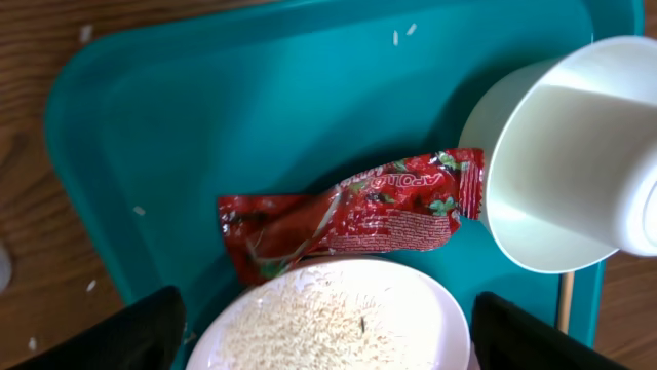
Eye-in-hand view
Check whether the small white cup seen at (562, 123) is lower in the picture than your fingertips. Nope.
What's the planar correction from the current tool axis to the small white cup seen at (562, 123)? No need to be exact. I'd say 10 centimeters right and 3 centimeters up.
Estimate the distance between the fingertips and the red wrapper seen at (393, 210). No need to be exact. About 9 centimeters straight-line.
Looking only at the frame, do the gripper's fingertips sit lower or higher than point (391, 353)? In the frame, the gripper's fingertips appear higher than point (391, 353).
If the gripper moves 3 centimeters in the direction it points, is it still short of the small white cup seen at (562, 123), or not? Yep
